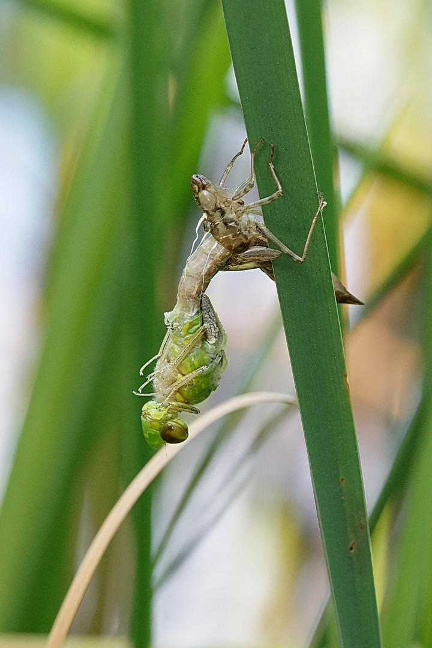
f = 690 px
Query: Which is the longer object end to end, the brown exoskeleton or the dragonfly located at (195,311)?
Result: The dragonfly.
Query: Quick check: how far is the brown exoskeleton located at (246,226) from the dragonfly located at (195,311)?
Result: Approximately 2.4 cm.
